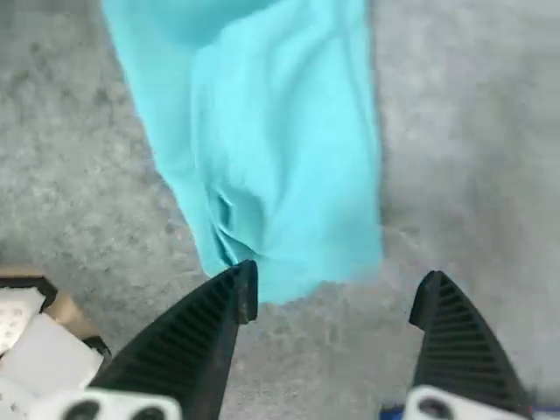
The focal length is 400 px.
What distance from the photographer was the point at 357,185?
23.5 centimetres

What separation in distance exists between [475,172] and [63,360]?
0.277m

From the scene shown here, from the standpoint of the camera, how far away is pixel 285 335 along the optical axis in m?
0.274

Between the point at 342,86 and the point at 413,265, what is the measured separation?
0.414ft

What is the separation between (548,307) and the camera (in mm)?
283

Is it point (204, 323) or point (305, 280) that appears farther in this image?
point (305, 280)

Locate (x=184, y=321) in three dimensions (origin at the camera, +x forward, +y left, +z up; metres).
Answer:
(0.100, 0.023, -0.029)

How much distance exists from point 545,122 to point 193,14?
0.669 ft

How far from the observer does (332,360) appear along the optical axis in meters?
0.285

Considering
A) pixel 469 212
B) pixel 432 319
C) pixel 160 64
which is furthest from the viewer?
pixel 469 212

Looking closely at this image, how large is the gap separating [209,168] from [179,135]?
24 mm

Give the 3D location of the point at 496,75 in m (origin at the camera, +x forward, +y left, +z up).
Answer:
(0.218, -0.121, 0.072)

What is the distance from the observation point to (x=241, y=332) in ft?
0.885

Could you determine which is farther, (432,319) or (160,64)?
(160,64)

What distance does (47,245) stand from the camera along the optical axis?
0.774ft

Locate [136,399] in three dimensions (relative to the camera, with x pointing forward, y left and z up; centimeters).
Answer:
(7.2, 2.5, -3.5)

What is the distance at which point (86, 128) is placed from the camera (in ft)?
0.696

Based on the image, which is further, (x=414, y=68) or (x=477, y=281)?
(x=477, y=281)

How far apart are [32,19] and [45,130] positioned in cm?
5.4

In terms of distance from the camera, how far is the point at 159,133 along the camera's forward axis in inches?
8.47

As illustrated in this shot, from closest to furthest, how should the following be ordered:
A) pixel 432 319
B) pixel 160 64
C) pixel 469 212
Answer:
pixel 432 319
pixel 160 64
pixel 469 212

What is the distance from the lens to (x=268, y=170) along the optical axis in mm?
222

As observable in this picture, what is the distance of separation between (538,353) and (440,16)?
0.256m
